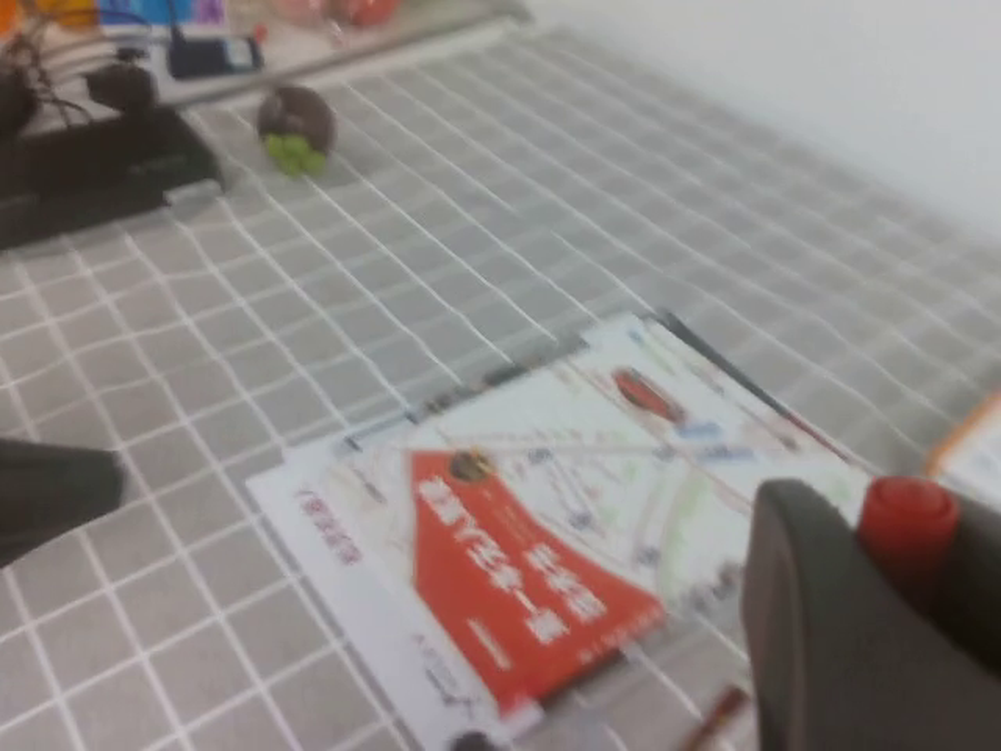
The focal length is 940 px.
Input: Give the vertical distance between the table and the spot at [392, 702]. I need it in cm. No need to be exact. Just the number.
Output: 0
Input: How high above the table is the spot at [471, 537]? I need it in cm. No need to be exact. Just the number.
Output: 2
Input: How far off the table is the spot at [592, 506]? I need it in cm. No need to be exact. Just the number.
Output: 2
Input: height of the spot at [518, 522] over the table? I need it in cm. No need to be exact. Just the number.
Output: 2
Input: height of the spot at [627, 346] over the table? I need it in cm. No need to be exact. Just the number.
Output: 2
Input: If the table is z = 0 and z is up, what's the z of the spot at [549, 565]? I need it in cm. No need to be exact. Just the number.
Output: 2
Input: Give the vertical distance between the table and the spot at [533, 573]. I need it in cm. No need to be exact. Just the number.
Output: 2
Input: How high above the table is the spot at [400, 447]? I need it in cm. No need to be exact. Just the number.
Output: 2
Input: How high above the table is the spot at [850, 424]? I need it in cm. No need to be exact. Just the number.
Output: 0
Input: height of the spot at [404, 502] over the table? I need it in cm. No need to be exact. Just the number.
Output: 2
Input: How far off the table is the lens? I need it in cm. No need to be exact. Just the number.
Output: 40
